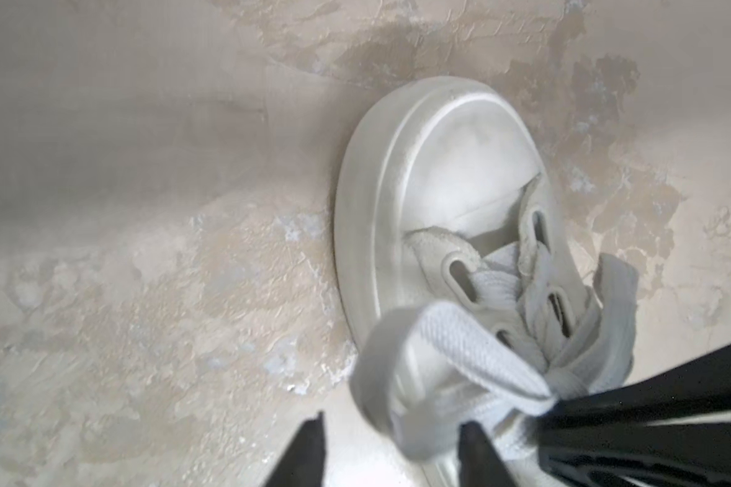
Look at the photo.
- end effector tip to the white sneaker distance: 4.7 centimeters
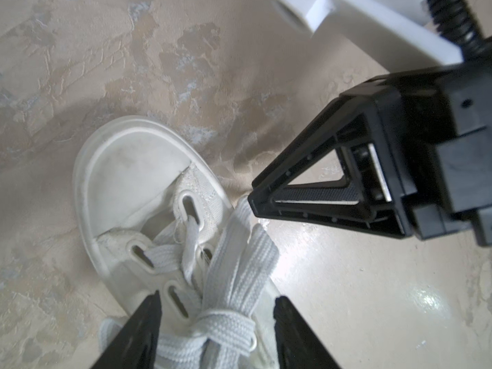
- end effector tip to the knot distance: 1.7 centimeters
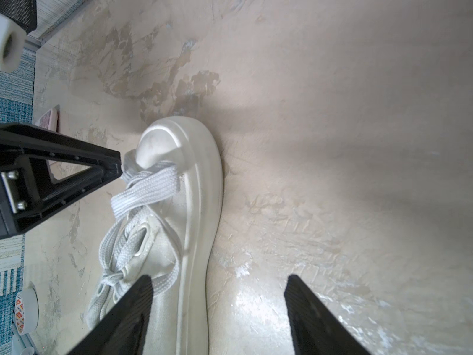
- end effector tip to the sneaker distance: 7.6 centimeters
